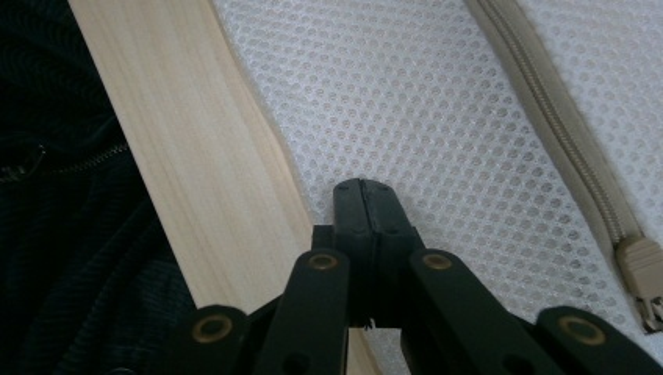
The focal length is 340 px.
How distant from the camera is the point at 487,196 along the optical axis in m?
0.108

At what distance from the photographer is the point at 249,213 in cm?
12.1

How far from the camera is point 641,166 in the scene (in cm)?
10.1

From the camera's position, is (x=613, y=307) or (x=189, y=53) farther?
(x=189, y=53)

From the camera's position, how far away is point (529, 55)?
106 mm

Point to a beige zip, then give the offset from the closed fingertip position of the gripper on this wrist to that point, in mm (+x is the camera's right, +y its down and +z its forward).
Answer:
(548,100), offset (58, -35, -8)

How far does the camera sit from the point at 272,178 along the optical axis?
4.73 inches

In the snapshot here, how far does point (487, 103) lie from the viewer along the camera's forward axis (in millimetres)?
109

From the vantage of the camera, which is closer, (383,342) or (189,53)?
(383,342)

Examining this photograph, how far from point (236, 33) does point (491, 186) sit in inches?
4.05

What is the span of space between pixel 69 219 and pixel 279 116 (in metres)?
0.113

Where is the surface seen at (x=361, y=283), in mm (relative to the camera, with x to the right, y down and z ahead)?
(7, 20, 73)

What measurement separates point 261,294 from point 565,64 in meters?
0.125

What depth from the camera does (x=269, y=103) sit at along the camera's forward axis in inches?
4.75

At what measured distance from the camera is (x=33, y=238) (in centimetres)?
14.4

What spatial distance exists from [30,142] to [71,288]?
2.59 inches

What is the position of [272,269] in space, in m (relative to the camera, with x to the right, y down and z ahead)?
(-0.020, 0.029, 0.120)

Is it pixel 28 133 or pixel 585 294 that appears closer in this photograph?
pixel 585 294
